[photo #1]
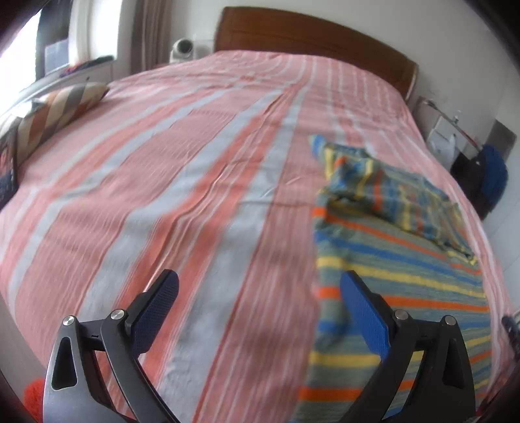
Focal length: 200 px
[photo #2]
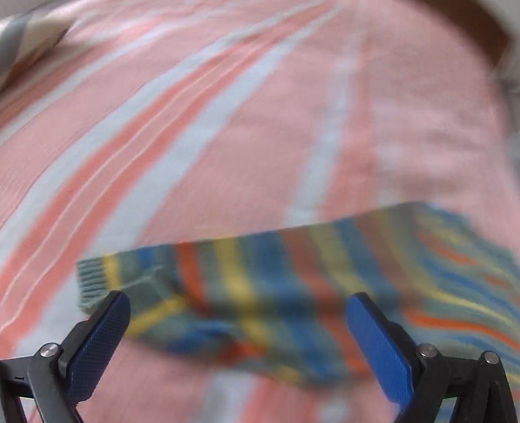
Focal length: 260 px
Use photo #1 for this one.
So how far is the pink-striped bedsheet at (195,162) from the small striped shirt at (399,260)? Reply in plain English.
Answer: A string stretched from the pink-striped bedsheet at (195,162) to the small striped shirt at (399,260) would measure 24.4 cm.
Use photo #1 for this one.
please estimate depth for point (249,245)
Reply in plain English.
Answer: The camera is separated from point (249,245) by 15.3 cm.
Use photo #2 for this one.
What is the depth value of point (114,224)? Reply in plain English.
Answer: The camera sees point (114,224) at a depth of 15.8 cm.
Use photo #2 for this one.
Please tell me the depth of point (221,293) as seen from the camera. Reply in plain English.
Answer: From where the picture was taken, point (221,293) is about 15.7 cm away.
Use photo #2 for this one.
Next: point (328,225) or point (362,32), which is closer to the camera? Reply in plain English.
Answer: The nearer to the camera, of point (328,225) and point (362,32), is point (328,225).
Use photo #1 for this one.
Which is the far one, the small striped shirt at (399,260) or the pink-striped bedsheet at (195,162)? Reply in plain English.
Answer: Of the two, the small striped shirt at (399,260) and the pink-striped bedsheet at (195,162), the farther is the pink-striped bedsheet.
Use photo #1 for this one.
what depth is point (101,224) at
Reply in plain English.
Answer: The scene depth at point (101,224) is 13.3 cm.
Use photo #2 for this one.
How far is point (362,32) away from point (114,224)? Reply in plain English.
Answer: Point (362,32) and point (114,224) are 83.8 cm apart.
